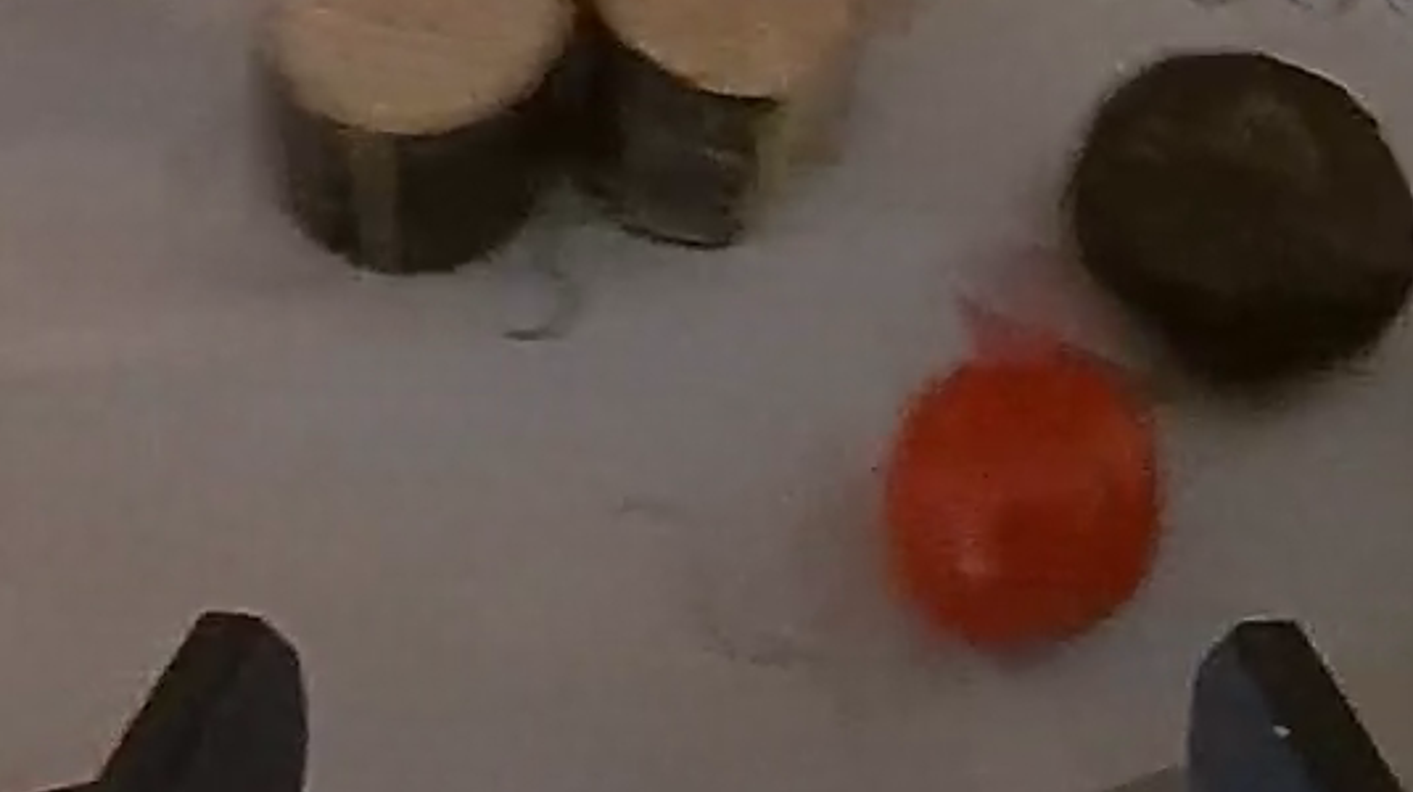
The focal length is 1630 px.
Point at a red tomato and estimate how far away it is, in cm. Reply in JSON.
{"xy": [1026, 492], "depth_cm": 15.2}
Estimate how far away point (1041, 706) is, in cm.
15.7
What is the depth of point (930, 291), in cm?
19.2
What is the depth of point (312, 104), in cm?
16.9
